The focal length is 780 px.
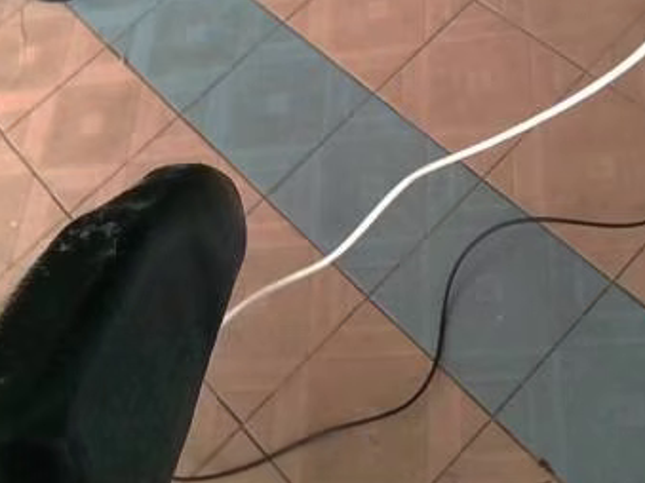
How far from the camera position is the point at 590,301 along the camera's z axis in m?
0.819

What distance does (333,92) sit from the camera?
3.311ft

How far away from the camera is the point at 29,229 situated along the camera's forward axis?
3.566 ft

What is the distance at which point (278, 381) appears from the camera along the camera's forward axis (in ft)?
2.980

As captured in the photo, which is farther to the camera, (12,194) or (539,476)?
(12,194)

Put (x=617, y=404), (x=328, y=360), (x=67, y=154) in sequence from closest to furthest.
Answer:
(x=617, y=404) < (x=328, y=360) < (x=67, y=154)

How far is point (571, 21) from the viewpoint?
3.063 feet

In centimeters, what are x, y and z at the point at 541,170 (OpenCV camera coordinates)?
(25.7, -8.3, 88.4)

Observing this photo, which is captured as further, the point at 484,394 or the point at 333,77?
the point at 333,77

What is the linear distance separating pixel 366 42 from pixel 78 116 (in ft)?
1.371

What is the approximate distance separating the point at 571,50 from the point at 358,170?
0.307 m

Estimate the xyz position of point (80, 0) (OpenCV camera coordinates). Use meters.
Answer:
(-0.364, -0.367, 1.202)

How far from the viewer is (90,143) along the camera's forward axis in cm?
110.3

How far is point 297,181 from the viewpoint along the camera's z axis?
0.982 m

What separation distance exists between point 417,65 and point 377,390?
41.3 centimetres

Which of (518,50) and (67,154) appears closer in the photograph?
(518,50)

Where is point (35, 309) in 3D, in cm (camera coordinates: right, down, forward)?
(-2.4, 0.5, 7.0)

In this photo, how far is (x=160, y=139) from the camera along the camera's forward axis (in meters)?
1.068

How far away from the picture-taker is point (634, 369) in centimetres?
78.3

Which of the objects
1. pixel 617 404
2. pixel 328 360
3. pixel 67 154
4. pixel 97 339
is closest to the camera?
pixel 97 339

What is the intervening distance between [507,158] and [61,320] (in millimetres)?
875

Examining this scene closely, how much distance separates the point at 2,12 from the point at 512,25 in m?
0.792

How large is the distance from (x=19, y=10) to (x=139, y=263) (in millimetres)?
1292
